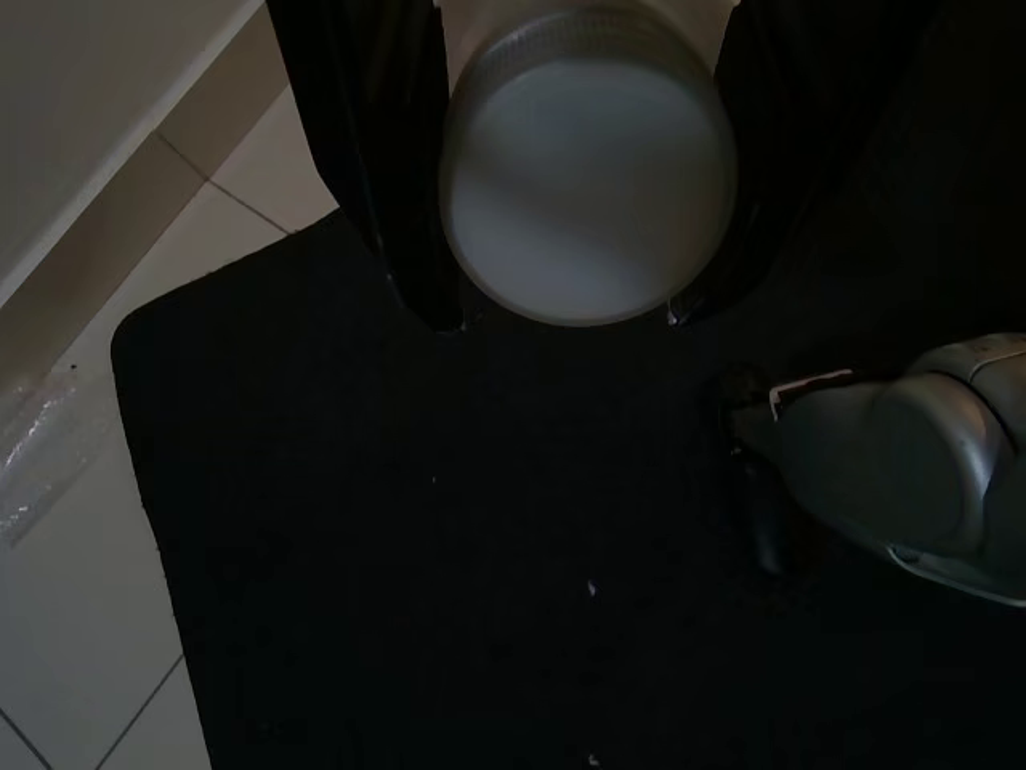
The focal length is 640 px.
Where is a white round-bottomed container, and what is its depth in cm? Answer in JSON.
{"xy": [585, 180], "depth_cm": 7.5}
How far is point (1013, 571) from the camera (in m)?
0.221
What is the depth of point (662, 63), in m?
0.069
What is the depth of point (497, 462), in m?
0.579
